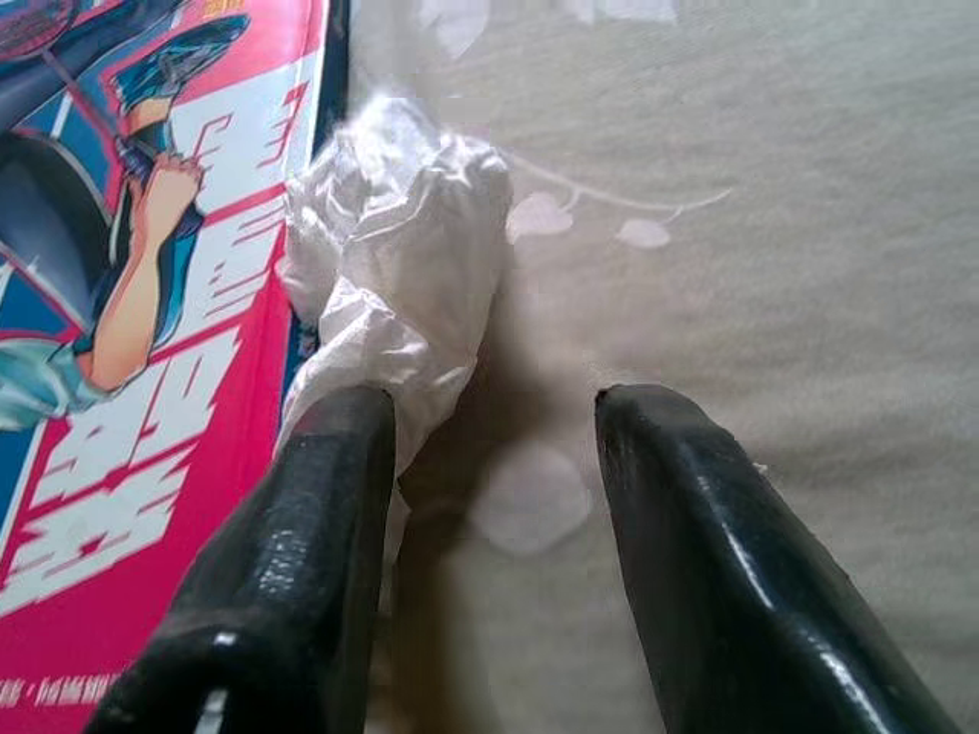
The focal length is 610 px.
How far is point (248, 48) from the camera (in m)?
0.17
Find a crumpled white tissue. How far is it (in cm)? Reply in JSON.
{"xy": [400, 246], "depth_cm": 10.9}
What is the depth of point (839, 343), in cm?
11.6
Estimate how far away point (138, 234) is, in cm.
14.2
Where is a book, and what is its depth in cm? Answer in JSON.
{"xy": [139, 306], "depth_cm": 13.3}
